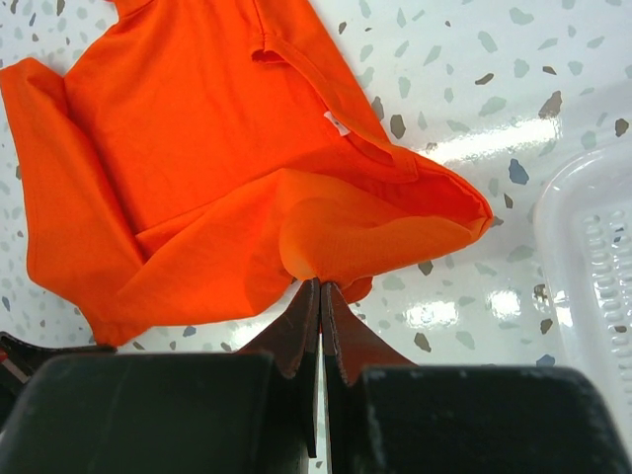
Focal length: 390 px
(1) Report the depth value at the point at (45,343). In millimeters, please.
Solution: Looking through the camera, the point at (45,343) is about 504 millimeters away.
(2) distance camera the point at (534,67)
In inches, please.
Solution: Relative to the camera, the point at (534,67) sits at a depth of 11.5 inches.
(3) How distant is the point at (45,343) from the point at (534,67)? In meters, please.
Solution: The distance separating the point at (534,67) and the point at (45,343) is roughly 0.625 meters.
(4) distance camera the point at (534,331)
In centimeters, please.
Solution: The point at (534,331) lies at roughly 31.4 centimeters from the camera.
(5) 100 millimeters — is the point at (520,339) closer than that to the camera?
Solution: nope
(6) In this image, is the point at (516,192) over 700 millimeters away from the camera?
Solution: nope
